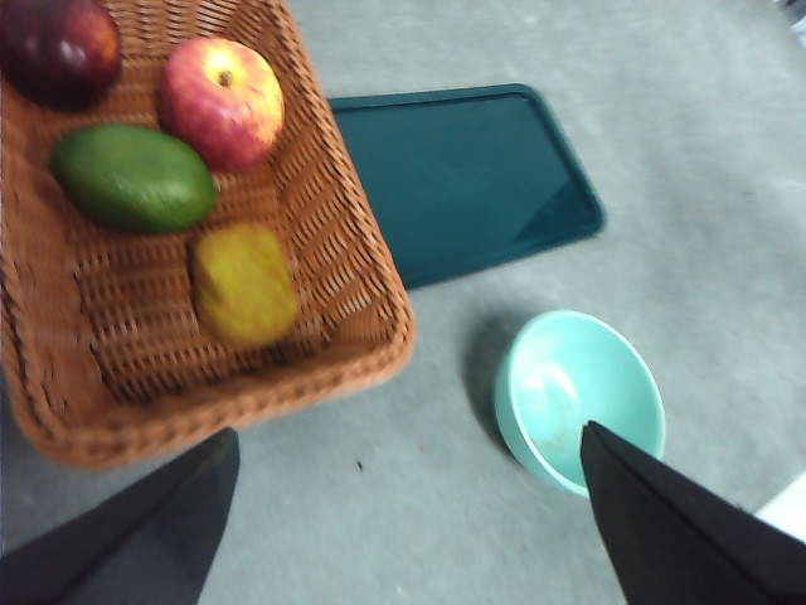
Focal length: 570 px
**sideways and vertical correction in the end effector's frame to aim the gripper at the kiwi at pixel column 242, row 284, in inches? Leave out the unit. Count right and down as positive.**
-3.7, 1.1

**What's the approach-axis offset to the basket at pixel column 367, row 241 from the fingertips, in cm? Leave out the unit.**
22.8

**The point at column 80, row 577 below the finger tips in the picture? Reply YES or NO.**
YES

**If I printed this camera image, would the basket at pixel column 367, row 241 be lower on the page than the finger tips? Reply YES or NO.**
NO

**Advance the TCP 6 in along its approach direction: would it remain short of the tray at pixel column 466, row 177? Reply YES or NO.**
YES

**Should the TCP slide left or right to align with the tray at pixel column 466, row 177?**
right

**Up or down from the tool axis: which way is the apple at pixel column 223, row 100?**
up

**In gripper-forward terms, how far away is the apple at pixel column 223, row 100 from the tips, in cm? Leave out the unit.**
23.8

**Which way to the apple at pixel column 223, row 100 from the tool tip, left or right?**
left

